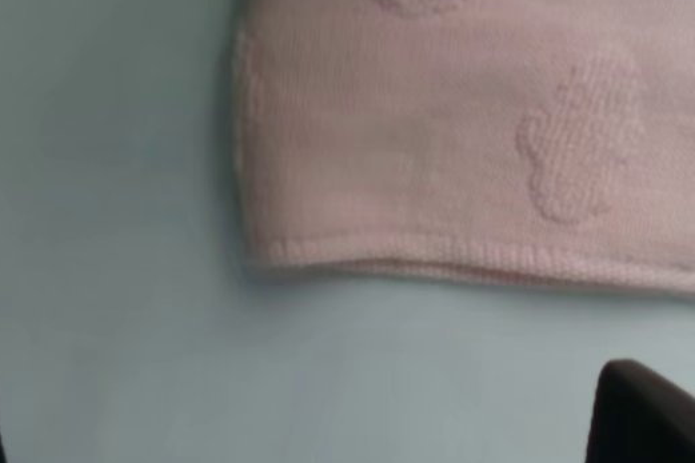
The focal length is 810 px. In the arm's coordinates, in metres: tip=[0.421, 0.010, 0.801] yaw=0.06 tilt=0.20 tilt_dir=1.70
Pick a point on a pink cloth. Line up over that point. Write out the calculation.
Pink cloth: at (468, 38)
Going straight down, the gripper lands at: (277, 268)
Error right in the image ~ 0.040 m
Error up in the image ~ 0.049 m
Image right, in the arm's axes = (cos(yaw), sin(yaw)) = (cos(0.06), sin(0.06)) = (0.998, 0.060)
Image up, in the arm's axes = (-sin(yaw), cos(yaw)) = (-0.060, 0.998)
Move = error right * image right + error up * image up = 0.040 * (0.998, 0.060) + 0.049 * (-0.060, 0.998) = (0.037, 0.051) m
Goal = tip + move = (0.421, 0.010) + (0.037, 0.051) = (0.458, 0.061) m
Length of the move = sqrt(0.037**2 + 0.051**2) = 0.063 m
Lined up before the move (within 0.02 m)? 0.063 >= 0.02, so no
